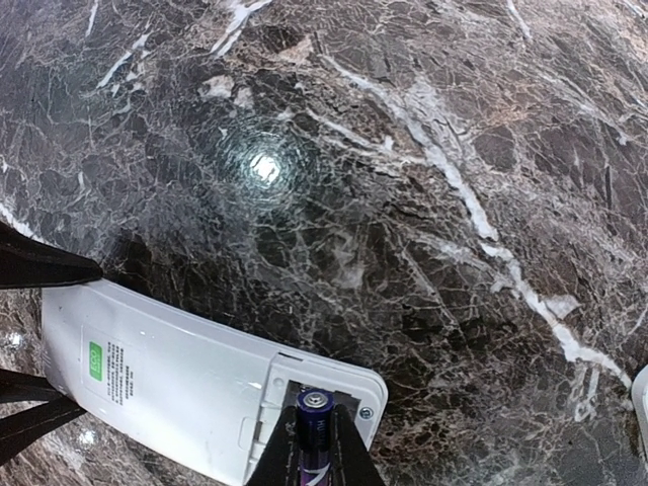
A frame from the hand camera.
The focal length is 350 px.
1. Please report the distance between the lens and the purple battery at (315, 407).
[a] 16.3cm [b] 8.4cm
b
2. Give the depth of point (141, 376) relative to the camera.
[a] 10.0cm [b] 19.0cm
a
3. Point (312, 434) is how far from the camera?
[a] 8.5cm [b] 4.5cm
a
